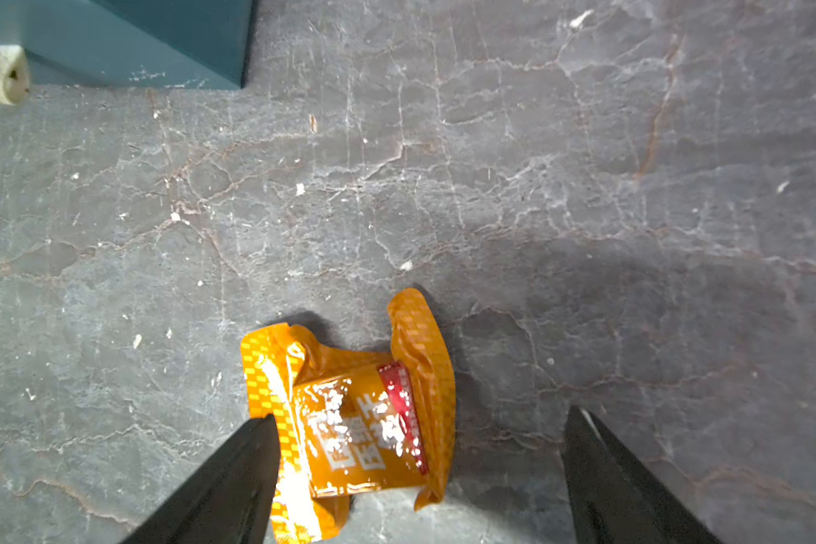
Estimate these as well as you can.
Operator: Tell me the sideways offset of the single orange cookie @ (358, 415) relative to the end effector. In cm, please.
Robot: Left by 1.8 cm
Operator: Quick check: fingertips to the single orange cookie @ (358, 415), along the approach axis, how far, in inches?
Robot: 0.6 in
